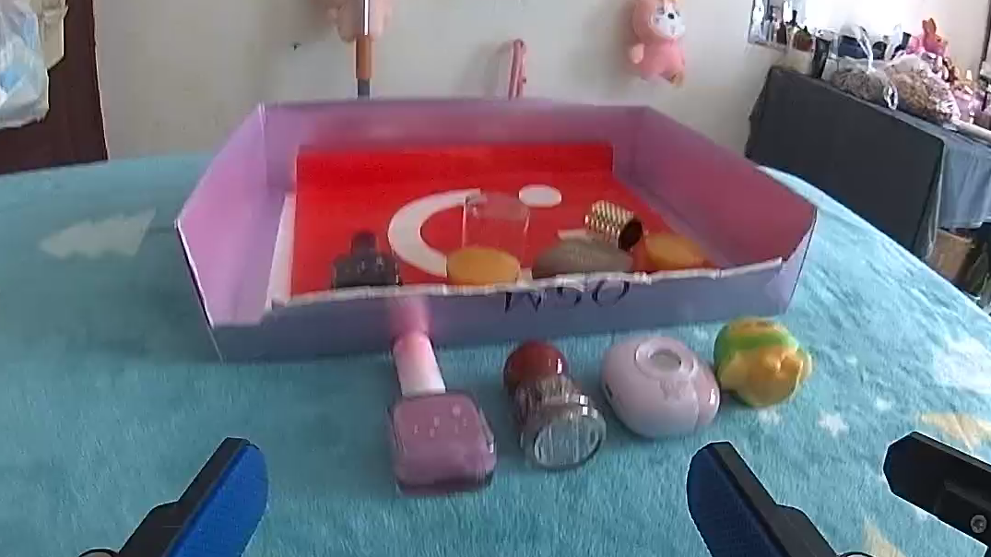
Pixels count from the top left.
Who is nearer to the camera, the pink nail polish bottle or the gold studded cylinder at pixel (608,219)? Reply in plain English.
The closer one is the pink nail polish bottle.

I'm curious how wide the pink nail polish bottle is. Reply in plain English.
About 31 millimetres across.

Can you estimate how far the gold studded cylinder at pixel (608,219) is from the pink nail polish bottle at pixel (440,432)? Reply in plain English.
roughly 200 millimetres

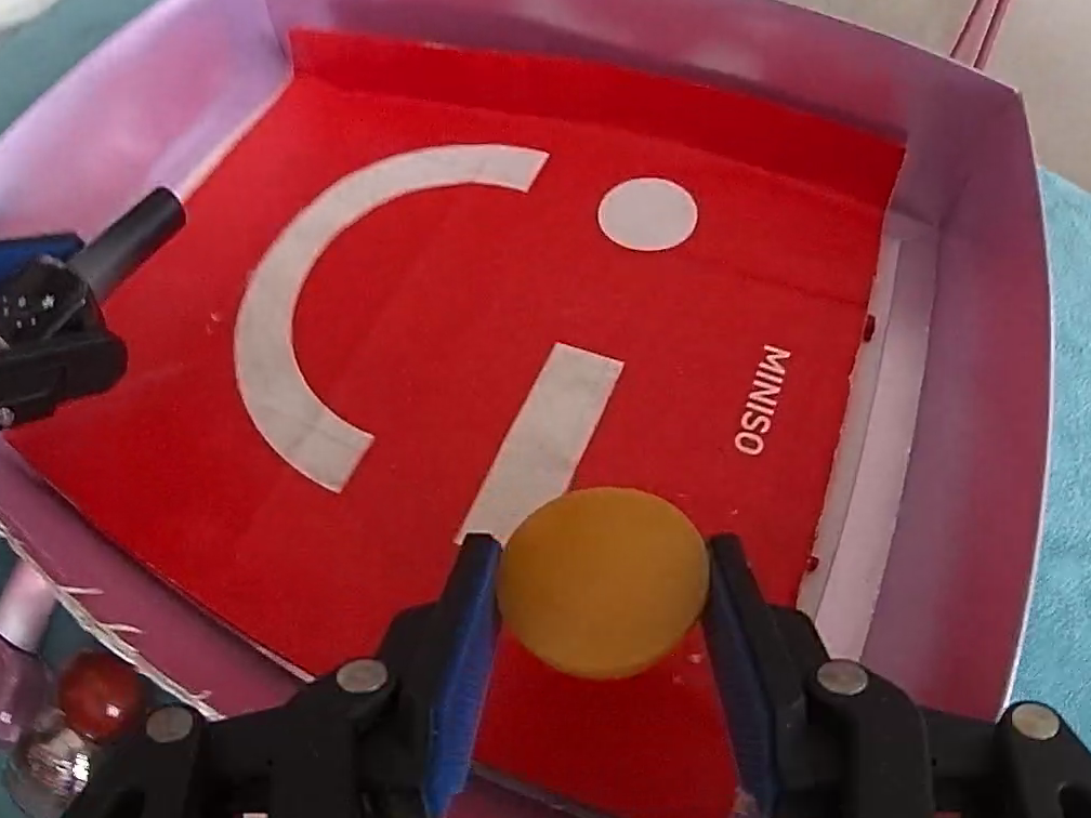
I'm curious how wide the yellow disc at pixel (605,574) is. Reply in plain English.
About 35 millimetres across.

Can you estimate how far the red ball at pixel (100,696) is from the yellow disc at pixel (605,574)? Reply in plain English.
roughly 132 millimetres

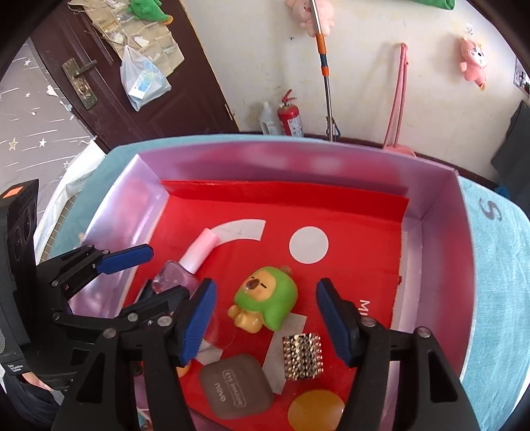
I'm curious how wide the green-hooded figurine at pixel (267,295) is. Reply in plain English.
About 35 millimetres across.

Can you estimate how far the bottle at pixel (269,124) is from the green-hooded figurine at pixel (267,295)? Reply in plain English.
roughly 1222 millimetres

